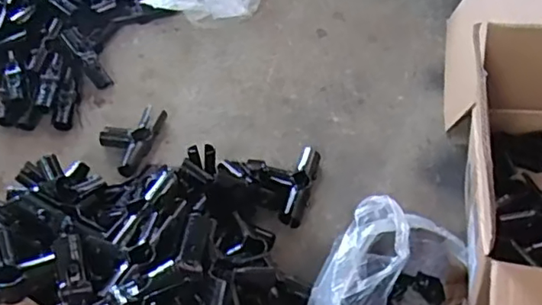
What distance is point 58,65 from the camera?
3.395 feet

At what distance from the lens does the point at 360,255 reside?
2.285 ft

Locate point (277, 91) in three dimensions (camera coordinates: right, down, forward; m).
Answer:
(0.012, -0.110, 1.036)

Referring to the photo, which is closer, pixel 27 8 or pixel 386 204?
pixel 386 204

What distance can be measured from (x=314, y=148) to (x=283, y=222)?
0.514 feet

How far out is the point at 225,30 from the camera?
1.155m

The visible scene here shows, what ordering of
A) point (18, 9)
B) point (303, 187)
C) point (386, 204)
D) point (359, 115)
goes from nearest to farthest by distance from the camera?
1. point (386, 204)
2. point (303, 187)
3. point (359, 115)
4. point (18, 9)

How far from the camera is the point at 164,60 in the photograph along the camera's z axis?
109.3 centimetres

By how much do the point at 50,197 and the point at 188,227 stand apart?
0.670ft

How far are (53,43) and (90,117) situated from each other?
171 millimetres

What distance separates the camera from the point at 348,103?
3.328ft

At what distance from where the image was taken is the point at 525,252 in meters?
0.647

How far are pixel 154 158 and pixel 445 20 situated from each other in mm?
667

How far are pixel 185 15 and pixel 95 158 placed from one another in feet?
1.263

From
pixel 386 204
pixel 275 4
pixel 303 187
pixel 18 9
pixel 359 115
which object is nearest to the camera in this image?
pixel 386 204

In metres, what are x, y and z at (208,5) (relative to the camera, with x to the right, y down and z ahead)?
(-0.129, -0.300, 1.169)

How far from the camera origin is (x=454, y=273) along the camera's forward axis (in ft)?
2.416

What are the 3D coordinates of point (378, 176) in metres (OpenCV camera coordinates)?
(0.171, 0.038, 0.911)

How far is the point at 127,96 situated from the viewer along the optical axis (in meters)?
1.035

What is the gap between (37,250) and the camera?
72.2cm

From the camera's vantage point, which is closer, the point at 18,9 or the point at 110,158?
the point at 110,158

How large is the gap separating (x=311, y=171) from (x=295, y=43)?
35.0 centimetres

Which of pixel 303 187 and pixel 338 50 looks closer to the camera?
pixel 303 187
